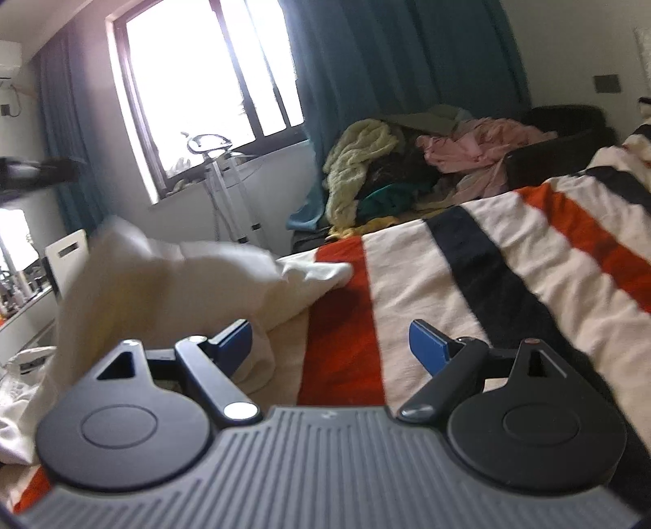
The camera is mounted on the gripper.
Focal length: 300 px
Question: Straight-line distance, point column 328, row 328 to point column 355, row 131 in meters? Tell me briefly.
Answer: Somewhere around 1.190 m.

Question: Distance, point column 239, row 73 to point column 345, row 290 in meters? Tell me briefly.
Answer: Straight line: 1.665 m.

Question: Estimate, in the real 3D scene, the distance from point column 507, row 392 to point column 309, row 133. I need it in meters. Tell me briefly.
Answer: Looks like 1.551 m.

